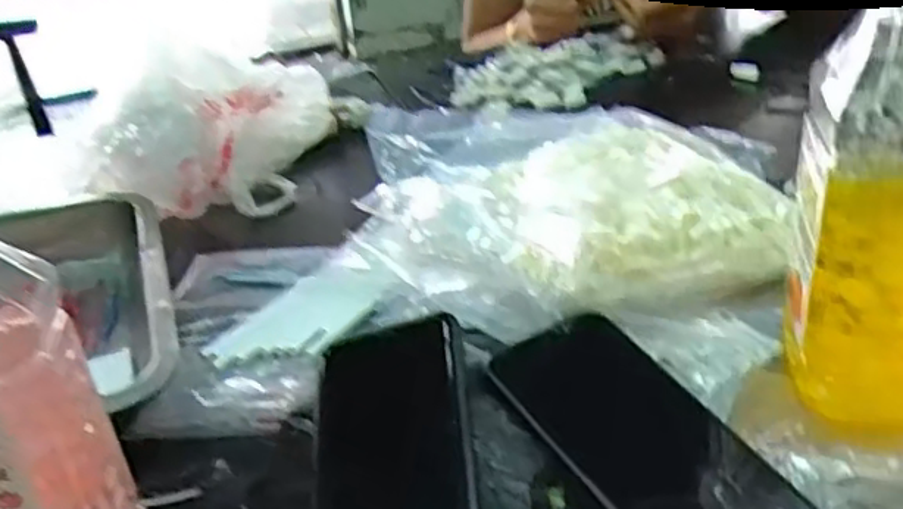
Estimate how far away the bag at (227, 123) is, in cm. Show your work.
Endpoints: (91, 131), (336, 129)
Real size ≈ 20.0 cm
Size in the image = √((336 − 91)² + (131 − 129)²) = 245 px
Focal length ≈ 900 px
Depth = focal length × real size ÷ size in the image = 900 × 20.0 ÷ 245 = 73.5 cm
